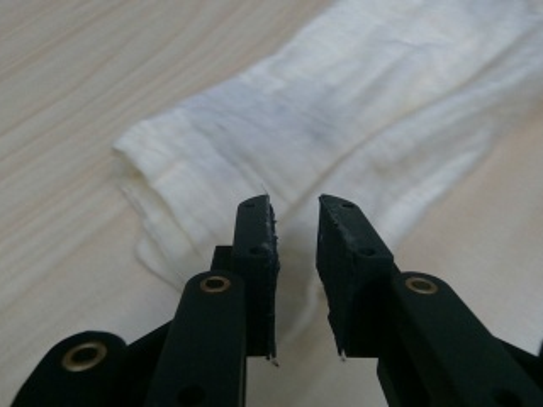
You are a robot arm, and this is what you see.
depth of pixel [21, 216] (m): 0.157
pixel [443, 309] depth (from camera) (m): 0.066
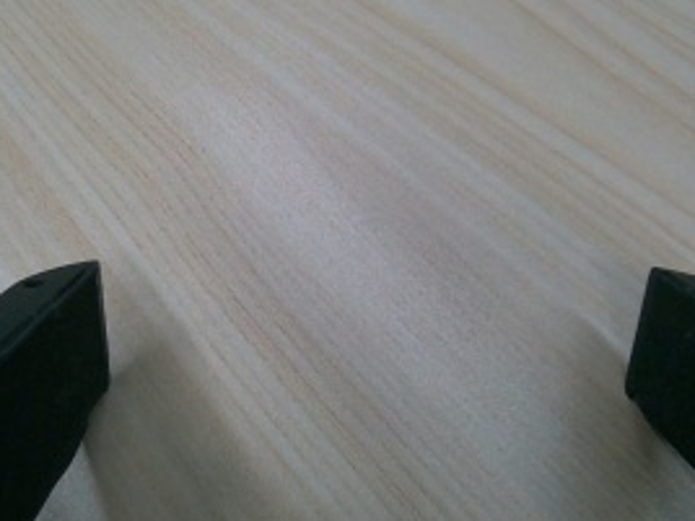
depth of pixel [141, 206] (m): 0.112
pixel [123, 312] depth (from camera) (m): 0.102
